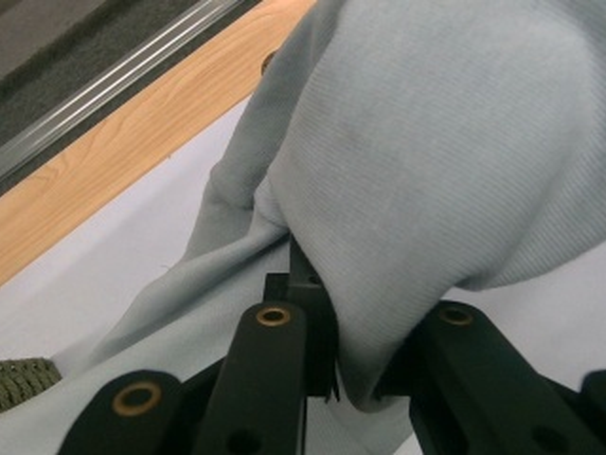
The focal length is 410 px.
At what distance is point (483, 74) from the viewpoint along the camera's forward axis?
68 mm

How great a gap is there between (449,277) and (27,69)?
141.0 centimetres

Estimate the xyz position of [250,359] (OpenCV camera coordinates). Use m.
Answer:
(-0.008, 0.020, 0.062)

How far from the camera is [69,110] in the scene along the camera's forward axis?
3.533 ft

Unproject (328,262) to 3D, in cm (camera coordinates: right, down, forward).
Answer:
(0.5, 0.7, 8.3)

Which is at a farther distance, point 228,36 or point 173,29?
point 173,29

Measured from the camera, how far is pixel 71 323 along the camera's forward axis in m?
0.355

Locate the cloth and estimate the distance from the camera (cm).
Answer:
[463,143], 6.8 cm

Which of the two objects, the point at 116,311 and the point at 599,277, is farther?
the point at 116,311

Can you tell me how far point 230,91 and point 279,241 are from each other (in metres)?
0.329

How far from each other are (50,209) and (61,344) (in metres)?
0.137

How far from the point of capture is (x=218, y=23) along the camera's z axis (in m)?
1.108

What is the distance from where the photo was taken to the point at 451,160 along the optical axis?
6.8 centimetres

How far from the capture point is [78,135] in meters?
1.073

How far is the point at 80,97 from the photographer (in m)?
1.081

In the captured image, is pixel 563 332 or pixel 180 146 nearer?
pixel 563 332

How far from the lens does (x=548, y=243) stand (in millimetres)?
71

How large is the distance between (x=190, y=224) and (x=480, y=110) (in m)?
0.326
